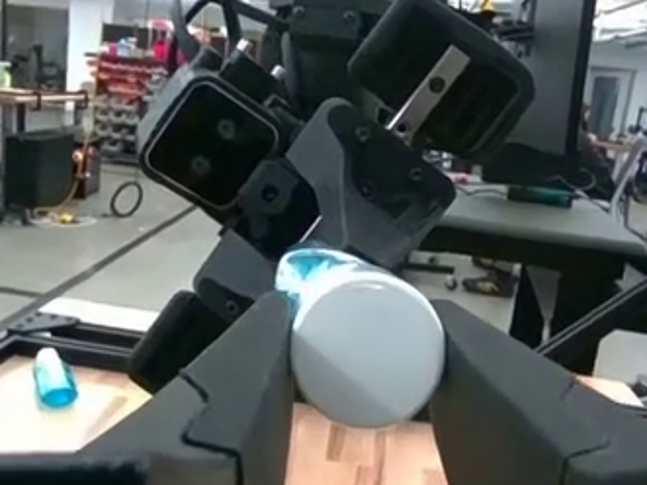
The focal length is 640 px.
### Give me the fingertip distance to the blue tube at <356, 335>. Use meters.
0.018

